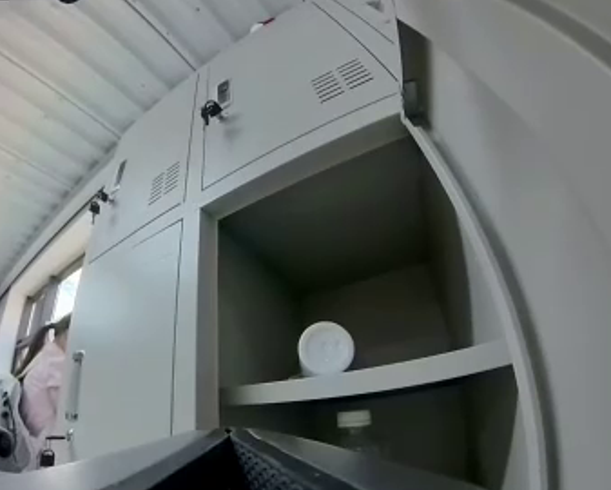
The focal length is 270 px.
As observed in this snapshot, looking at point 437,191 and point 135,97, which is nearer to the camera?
point 437,191

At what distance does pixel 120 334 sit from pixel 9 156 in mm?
2303

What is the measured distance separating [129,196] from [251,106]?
26.7 cm

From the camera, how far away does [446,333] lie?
509 millimetres

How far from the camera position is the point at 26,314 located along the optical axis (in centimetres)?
219.6

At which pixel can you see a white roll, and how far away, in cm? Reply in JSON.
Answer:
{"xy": [325, 349], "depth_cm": 25.3}

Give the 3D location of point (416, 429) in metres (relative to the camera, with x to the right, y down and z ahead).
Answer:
(0.222, 0.325, 0.442)

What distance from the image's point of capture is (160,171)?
41.7 centimetres

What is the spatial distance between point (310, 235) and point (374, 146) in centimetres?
20.0

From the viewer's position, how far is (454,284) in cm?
38.0

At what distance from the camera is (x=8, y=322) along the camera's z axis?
195.4cm

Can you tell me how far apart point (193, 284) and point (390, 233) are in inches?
13.69

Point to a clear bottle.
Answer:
[356, 425]

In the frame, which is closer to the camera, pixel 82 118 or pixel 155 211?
pixel 155 211

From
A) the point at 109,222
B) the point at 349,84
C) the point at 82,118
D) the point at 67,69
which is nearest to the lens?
the point at 349,84

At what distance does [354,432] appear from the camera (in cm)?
27.6

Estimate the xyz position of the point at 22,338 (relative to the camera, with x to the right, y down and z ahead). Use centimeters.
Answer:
(-335.2, 103.1, 204.0)

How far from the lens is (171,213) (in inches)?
13.47

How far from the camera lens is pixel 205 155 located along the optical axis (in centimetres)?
37.1
